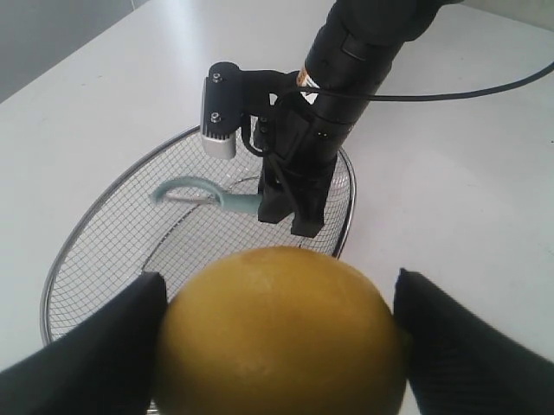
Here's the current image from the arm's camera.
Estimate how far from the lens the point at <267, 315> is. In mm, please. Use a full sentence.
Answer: The distance between the lens and the point at <267, 315> is 91 mm.
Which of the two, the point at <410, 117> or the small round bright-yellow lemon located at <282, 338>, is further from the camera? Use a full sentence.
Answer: Looking at the point at <410, 117> and the small round bright-yellow lemon located at <282, 338>, the one further back is the point at <410, 117>.
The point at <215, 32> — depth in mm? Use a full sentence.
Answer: From the lens, the point at <215, 32> is about 672 mm away.
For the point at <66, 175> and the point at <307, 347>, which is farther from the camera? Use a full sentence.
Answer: Out of the point at <66, 175> and the point at <307, 347>, the one further from the camera is the point at <66, 175>.
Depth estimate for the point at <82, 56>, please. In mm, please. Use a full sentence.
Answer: The point at <82, 56> lies at roughly 660 mm from the camera.
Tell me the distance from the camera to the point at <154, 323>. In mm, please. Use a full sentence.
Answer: Seen from the camera, the point at <154, 323> lies at a depth of 107 mm.
